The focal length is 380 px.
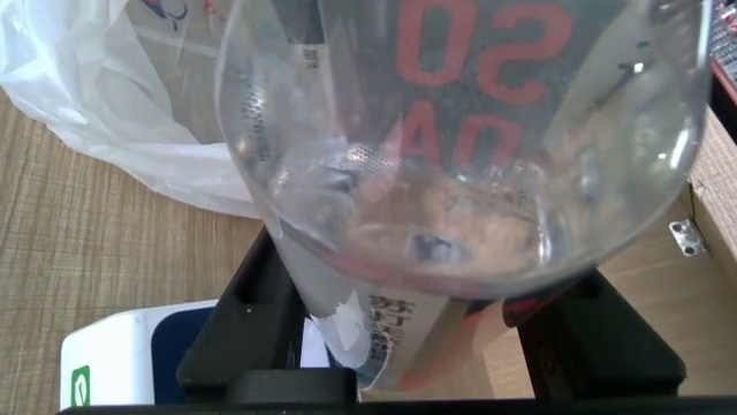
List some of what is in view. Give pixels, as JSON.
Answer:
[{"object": "bottle", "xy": [461, 150]}, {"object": "scanner", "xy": [154, 355]}]

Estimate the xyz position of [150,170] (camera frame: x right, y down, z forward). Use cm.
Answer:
(-11.8, -2.0, 20.2)

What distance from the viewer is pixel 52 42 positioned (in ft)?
0.593

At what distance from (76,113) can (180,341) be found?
122 mm

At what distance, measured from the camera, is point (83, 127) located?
7.20 inches

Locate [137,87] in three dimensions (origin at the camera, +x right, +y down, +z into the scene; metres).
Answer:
(-0.144, -0.075, 0.233)

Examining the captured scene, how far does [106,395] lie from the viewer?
149 millimetres

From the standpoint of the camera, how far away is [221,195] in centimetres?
22.7

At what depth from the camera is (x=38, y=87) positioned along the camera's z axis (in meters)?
0.175

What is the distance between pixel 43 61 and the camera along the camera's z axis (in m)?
0.178

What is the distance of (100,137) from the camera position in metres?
0.189

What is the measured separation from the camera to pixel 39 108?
173mm
